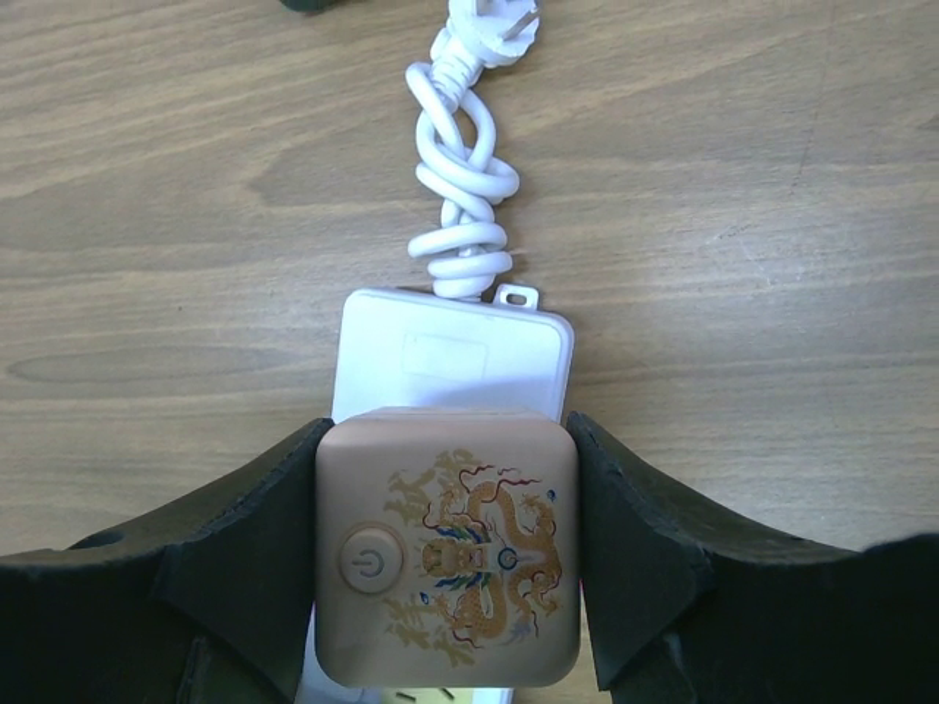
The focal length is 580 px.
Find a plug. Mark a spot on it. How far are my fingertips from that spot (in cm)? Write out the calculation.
Where the fingertips would meet: at (452, 430), depth ~ 14.9 cm
Plug: at (496, 30), depth ~ 19.6 cm
Forward = object depth - fingertip depth = 19.6 - 14.9 = 4.7 cm
Right of the fingertips ~ 1.3 cm
Down from the fingertips ~ -13.0 cm
Straight-line distance = sqrt(forward**2 + right**2 + down**2) = sqrt(4.7**2 + 1.3**2 + (-13.0)**2) = 13.9 cm
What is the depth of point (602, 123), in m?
0.204
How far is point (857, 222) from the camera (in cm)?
18.9
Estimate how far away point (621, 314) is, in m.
0.209
